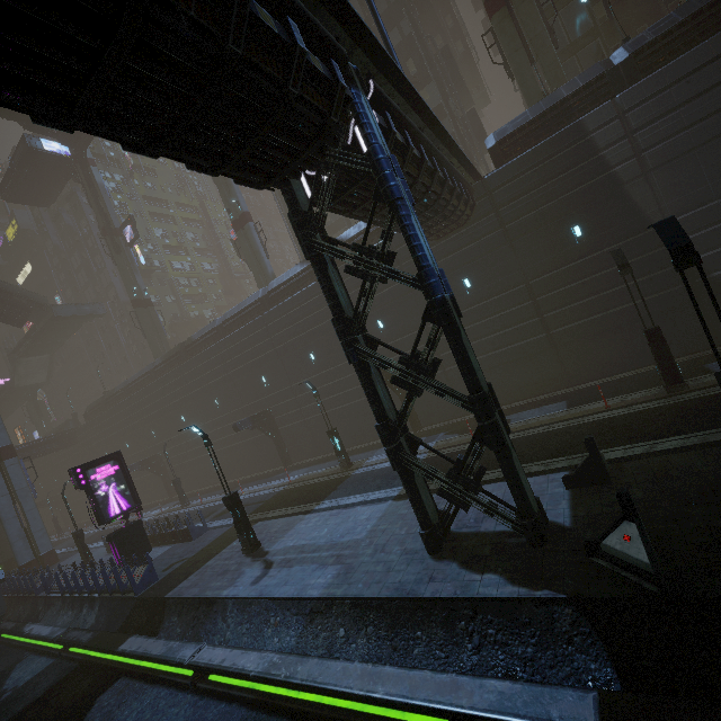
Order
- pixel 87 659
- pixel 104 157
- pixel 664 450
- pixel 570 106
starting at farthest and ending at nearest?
pixel 104 157, pixel 570 106, pixel 87 659, pixel 664 450

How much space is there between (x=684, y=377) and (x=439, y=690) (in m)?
14.6

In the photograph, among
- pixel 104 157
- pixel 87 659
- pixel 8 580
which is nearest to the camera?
pixel 87 659

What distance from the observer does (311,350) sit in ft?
87.8

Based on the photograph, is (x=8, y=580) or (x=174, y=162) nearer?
(x=8, y=580)

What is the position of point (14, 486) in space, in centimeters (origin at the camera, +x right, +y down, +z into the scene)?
(-2709, 982, 2819)

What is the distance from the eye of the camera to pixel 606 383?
17156 mm

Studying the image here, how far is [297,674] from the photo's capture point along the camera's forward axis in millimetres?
7789

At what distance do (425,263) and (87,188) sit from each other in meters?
49.8

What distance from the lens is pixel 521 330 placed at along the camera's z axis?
766 inches

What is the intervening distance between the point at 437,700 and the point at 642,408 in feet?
38.9

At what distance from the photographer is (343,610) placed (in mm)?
9133

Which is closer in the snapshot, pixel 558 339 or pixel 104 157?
pixel 558 339

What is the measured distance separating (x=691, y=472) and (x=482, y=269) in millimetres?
13900

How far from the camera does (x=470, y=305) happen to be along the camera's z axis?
68.5 ft

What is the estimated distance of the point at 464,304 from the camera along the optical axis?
68.3 ft

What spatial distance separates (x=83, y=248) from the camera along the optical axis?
58.6 m

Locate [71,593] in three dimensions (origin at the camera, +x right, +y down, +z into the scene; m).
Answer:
(-15.04, 12.11, 18.77)

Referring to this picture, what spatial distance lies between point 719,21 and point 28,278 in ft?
313

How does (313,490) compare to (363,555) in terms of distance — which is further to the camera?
(313,490)

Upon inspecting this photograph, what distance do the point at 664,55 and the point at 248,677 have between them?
87.2 ft

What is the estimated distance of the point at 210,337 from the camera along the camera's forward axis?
107 feet

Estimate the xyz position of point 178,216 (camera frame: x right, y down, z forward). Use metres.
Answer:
(-32.68, -25.80, 64.75)
